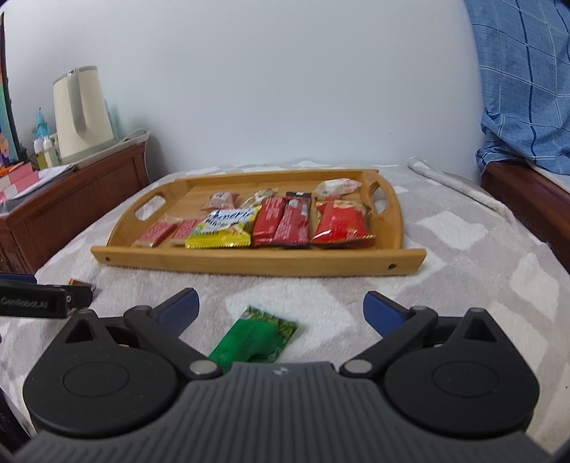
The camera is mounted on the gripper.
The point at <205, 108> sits 26.3 in from the camera.
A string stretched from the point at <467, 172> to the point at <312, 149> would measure 17.5 in.
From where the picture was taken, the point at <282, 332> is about 7.2 in away.
